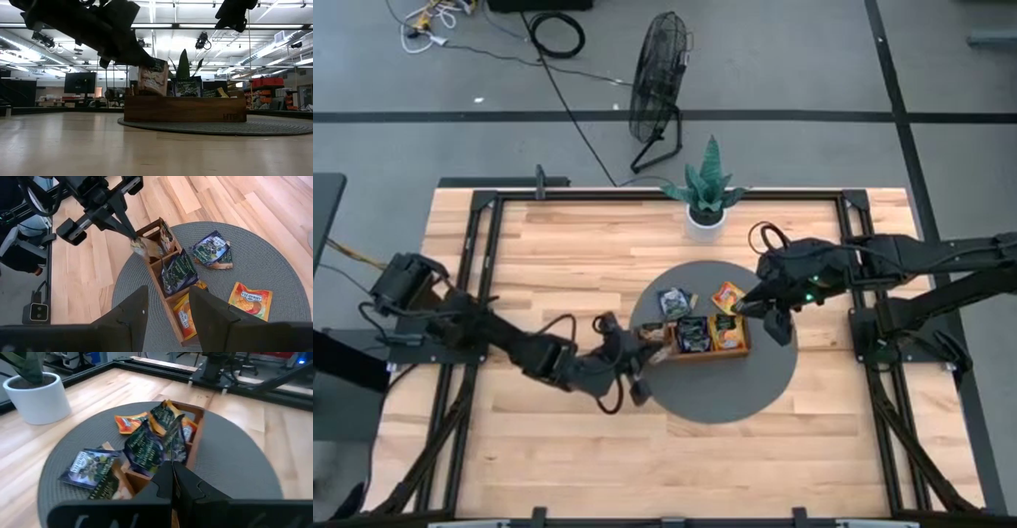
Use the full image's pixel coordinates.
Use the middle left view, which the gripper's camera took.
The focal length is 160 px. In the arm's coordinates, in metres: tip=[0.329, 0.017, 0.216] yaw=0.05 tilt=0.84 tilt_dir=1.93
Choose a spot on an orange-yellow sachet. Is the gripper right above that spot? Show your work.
Orange-yellow sachet: pixel (185, 315)
Going straight down, the gripper lands at: (197, 321)
Gap right in the picture ≈ -0.016 m
Gap up in the picture ≈ 0.006 m
Picture right, in the arm's axes = (cos(yaw), sin(yaw)) = (cos(0.05), sin(0.05)) = (0.999, 0.050)
Picture up, in the arm's axes = (-sin(yaw), cos(yaw)) = (-0.050, 0.999)
Move = gap right * picture right + gap up * picture up = -0.016 * (0.999, 0.050) + 0.006 * (-0.050, 0.999) = (-0.016, 0.005) m
Target = tip + move = (0.329, 0.017) + (-0.016, 0.005) = (0.313, 0.022) m
Distance to move = sqrt((-0.016)^2 + 0.005^2) = 0.017 m
Lined up (within 0.02 m)? 0.017 < 0.02, so yes
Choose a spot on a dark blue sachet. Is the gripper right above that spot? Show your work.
Dark blue sachet: pixel (210, 247)
Going straight down, the gripper lands at: (197, 321)
Gap right in the picture ≈ 0.042 m
Gap up in the picture ≈ 0.144 m
Picture right, in the arm's axes = (cos(yaw), sin(yaw)) = (cos(0.05), sin(0.05)) = (0.999, 0.050)
Picture up, in the arm's axes = (-sin(yaw), cos(yaw)) = (-0.050, 0.999)
Move = gap right * picture right + gap up * picture up = 0.042 * (0.999, 0.050) + 0.144 * (-0.050, 0.999) = (0.035, 0.146) m
Target = tip + move = (0.329, 0.017) + (0.035, 0.146) = (0.364, 0.163) m
Distance to move = sqrt(0.035^2 + 0.146^2) = 0.150 m
Lined up (within 0.02 m)? 0.150 >= 0.02, so no
